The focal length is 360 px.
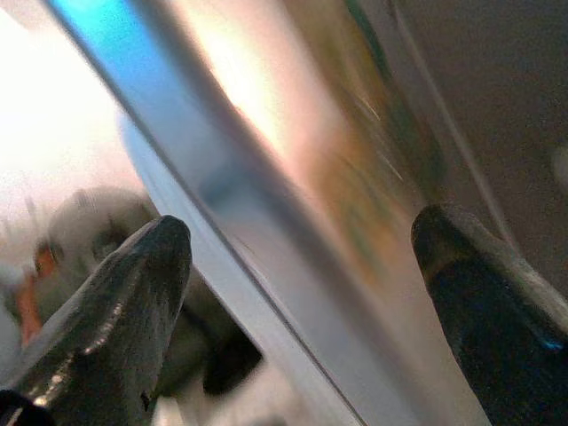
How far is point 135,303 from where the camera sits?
0.066 m

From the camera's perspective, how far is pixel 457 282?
0.260 ft

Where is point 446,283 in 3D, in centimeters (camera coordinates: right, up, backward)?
(3.8, -1.7, -8.3)

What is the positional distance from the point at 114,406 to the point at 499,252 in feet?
0.255

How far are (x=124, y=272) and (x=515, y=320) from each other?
0.239ft

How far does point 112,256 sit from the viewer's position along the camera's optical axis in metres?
0.078

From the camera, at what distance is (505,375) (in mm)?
66

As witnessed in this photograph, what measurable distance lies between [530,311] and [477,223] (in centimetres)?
2.6

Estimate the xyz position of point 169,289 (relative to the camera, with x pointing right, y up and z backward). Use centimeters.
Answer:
(-2.7, -1.9, -8.4)

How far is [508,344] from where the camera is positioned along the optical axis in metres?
0.065

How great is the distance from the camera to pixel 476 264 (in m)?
0.074

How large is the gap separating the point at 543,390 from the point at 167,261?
0.075 meters

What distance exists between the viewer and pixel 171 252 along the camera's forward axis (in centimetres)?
8.4

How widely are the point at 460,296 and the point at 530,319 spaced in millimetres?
18

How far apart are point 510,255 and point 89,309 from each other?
79mm

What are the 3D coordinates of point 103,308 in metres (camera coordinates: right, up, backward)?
(-0.031, -0.017, -0.061)

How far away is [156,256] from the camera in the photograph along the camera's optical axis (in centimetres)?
7.7

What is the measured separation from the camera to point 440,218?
8.5 cm
